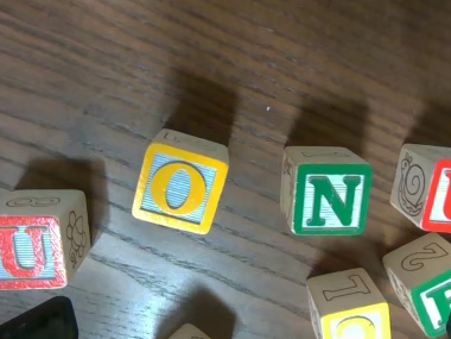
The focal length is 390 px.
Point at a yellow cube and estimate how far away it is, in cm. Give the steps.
Location: (186, 161)
Edge pixels: (142, 170), (220, 192)
Apparent span = sqrt((220 - 142)^2 + (192 - 170)^2) = 81 px
Actual span: about 2.9 cm
Depth = focal length * actual span / apparent span = 390 * 2.9 / 81 = 14.0 cm
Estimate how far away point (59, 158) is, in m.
0.162
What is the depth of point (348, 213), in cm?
15.0
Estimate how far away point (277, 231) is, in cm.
18.2
